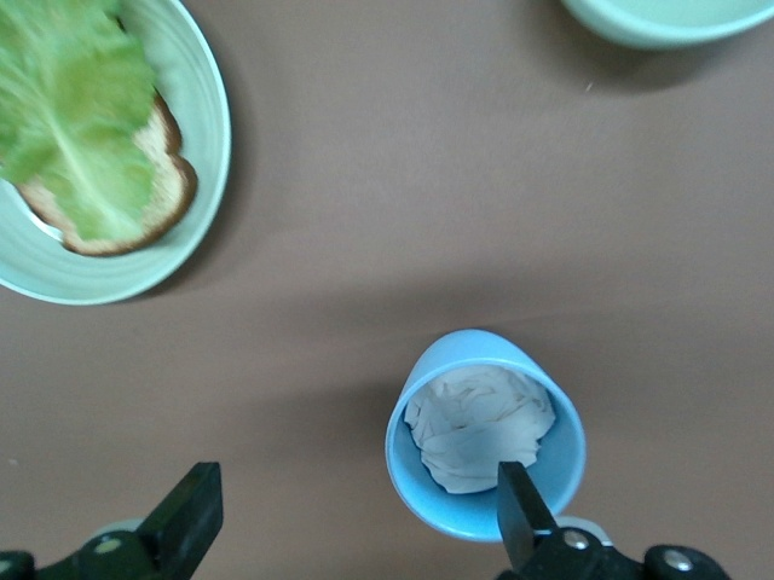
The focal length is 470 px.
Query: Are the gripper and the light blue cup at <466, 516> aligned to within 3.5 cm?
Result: nope
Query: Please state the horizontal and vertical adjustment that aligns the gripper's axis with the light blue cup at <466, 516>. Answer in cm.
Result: right 4.3 / down 3.8
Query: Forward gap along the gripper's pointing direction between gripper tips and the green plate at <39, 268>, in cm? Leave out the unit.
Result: 13.0
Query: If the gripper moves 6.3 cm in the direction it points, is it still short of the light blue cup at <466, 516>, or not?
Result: nope
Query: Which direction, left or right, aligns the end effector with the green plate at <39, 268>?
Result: left
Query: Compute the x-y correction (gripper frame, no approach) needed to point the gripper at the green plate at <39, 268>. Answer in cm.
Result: left 20.8 / up 6.8
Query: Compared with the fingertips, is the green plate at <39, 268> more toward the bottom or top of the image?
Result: top
